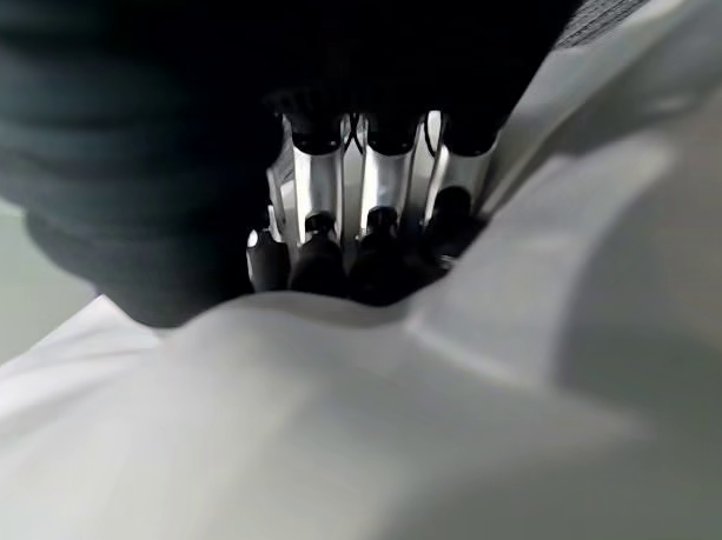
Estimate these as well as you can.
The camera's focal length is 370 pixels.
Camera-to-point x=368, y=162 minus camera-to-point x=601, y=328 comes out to 3.7 cm.
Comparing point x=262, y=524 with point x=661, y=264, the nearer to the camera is point x=262, y=524.
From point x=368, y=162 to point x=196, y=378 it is 7.3 cm.
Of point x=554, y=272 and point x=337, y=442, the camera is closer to point x=337, y=442.
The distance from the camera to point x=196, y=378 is 7.9 cm.
